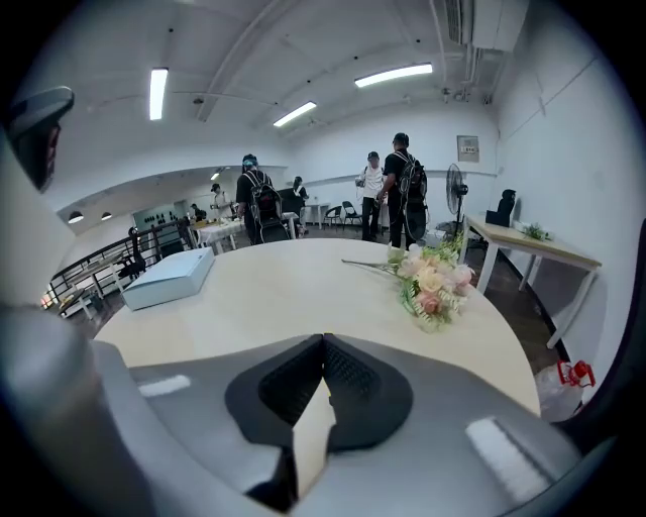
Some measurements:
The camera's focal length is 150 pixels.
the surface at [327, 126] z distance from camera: 3620 mm
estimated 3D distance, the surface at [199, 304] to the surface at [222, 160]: 4572 mm
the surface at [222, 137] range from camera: 2940 mm
